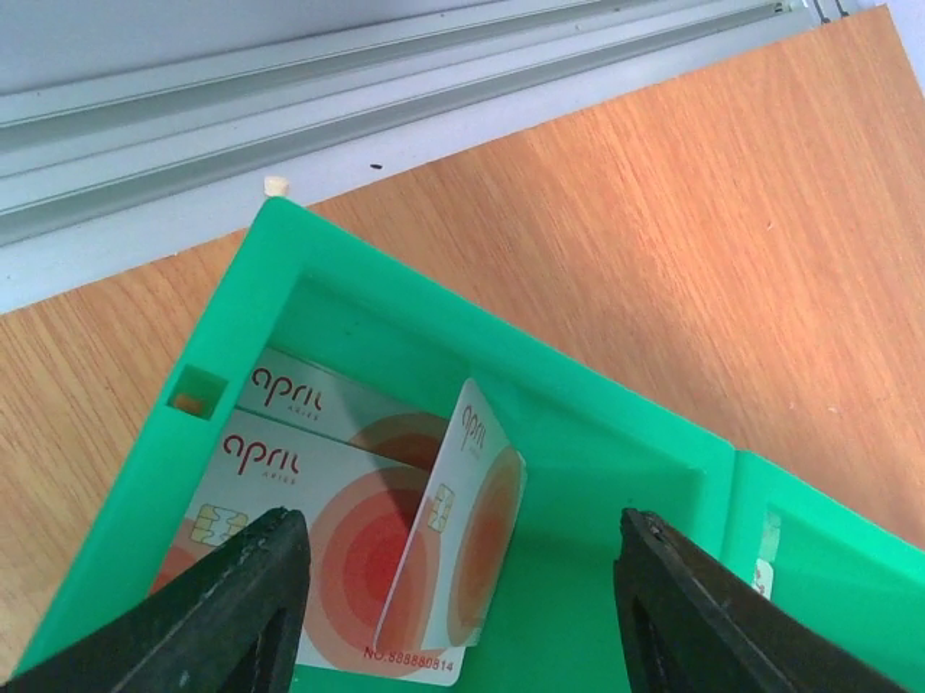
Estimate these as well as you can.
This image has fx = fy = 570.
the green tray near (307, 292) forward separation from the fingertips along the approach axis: 2.5 cm
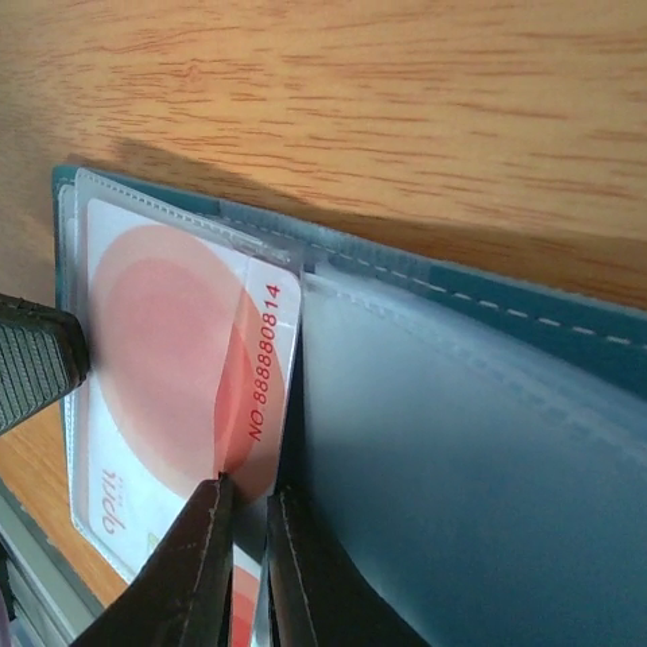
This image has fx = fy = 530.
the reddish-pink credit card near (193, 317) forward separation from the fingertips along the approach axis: 1.1 cm
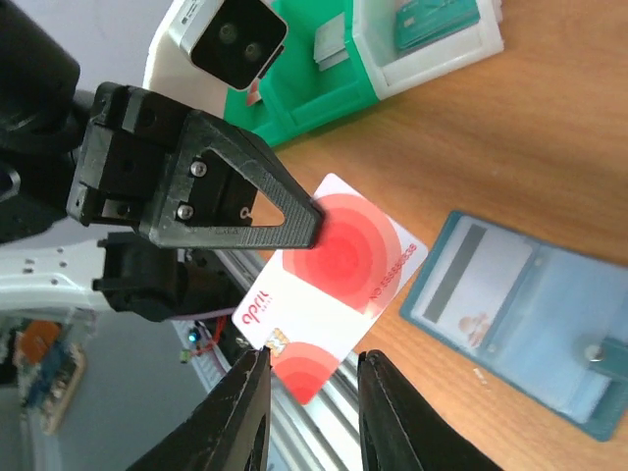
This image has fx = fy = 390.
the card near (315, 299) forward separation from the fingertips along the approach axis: 6.2 cm
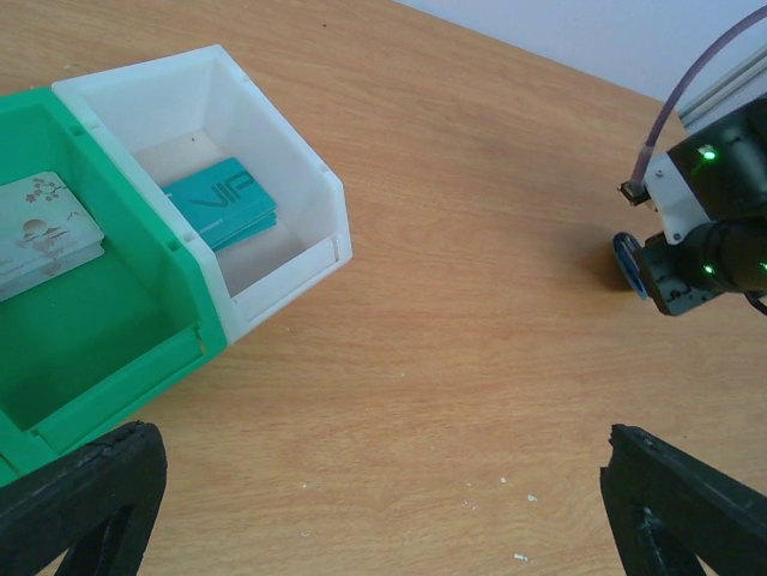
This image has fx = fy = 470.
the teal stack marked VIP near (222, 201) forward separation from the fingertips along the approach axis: 27.5 cm
